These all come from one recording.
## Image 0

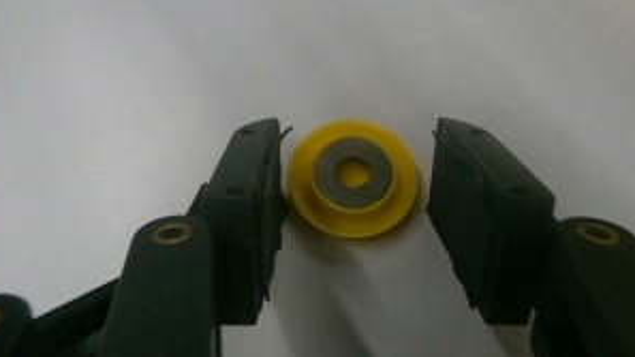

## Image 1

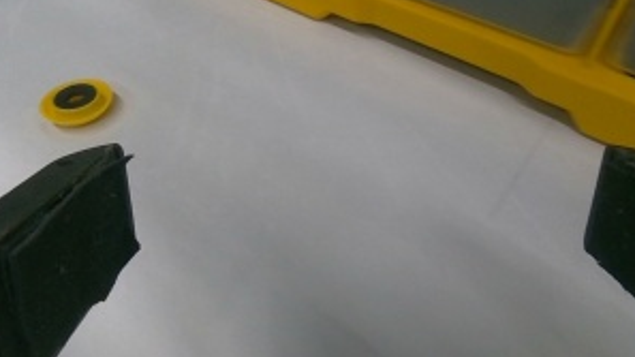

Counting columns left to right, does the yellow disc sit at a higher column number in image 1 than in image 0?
No
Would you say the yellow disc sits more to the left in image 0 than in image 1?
No
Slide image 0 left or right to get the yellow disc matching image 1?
Left
